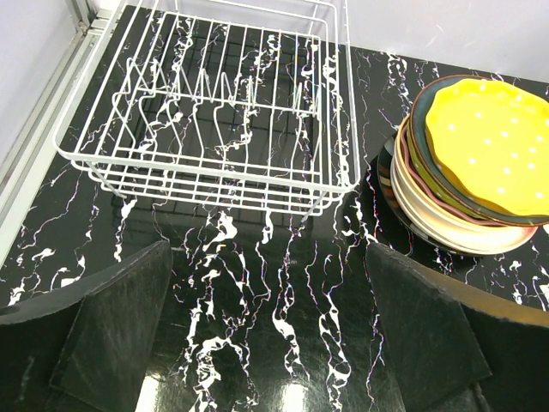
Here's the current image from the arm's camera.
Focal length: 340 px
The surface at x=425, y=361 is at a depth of 3.7 in.
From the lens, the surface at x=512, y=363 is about 2.4 in away.
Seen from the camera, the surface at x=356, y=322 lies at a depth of 15.5 in.
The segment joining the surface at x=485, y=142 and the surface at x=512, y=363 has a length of 16.0 in.
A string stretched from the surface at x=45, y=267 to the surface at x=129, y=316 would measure 13.5 in.
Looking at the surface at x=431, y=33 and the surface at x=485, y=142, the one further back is the surface at x=431, y=33.
